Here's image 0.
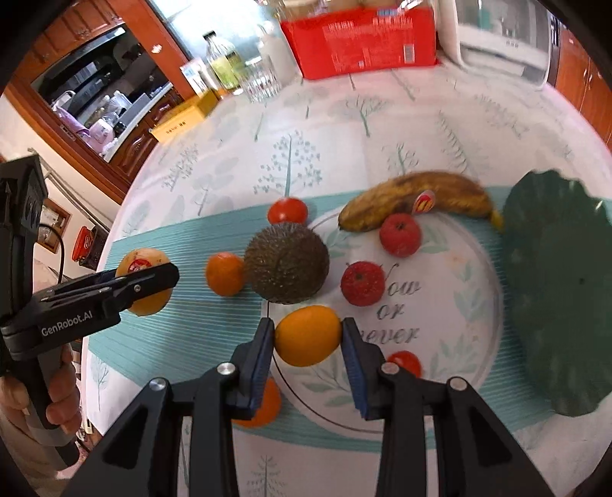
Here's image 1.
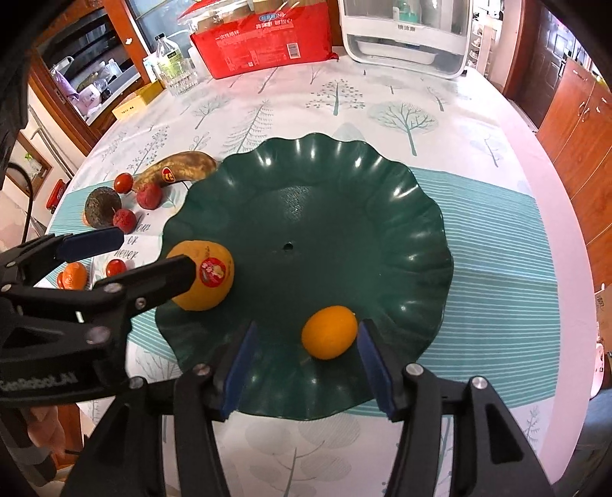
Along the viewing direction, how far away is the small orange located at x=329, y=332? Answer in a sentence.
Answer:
That's 132 mm.
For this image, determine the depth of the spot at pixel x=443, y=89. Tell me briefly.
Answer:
About 279 mm from the camera.
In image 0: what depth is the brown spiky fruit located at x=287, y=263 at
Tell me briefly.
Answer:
Roughly 148 mm.
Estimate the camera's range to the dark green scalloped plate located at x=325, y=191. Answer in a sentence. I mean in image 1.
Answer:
I'd say 200 mm.
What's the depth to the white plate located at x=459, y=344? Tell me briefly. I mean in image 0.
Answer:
Looks like 140 mm.
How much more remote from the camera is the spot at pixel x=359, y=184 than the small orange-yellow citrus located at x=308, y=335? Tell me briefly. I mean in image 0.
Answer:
117 mm farther.
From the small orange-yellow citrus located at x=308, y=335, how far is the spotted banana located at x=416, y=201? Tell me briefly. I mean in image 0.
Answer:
Somewhere around 138 mm.
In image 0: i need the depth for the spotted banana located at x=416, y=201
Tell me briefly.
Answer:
Looks like 170 mm.
